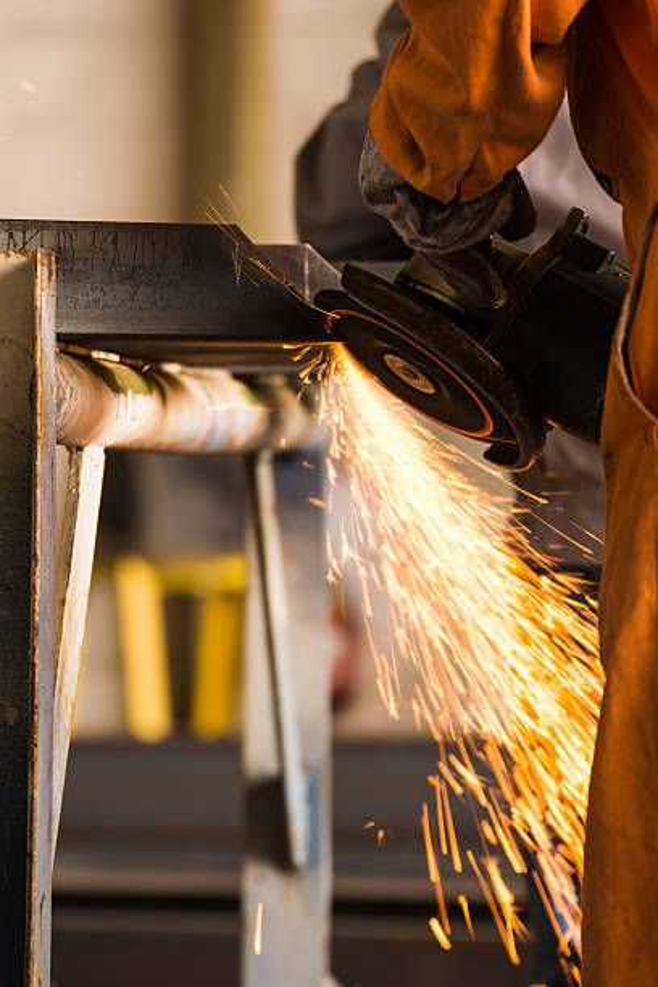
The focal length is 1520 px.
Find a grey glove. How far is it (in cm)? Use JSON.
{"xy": [449, 223], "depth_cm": 152.8}
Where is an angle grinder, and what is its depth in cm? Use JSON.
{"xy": [494, 345], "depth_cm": 158.8}
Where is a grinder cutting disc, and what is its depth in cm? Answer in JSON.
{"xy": [436, 366], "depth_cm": 162.0}
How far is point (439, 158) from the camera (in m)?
1.46
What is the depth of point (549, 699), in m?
1.97
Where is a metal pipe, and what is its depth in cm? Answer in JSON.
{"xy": [173, 408], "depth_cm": 191.3}
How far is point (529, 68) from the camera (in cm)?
141.4
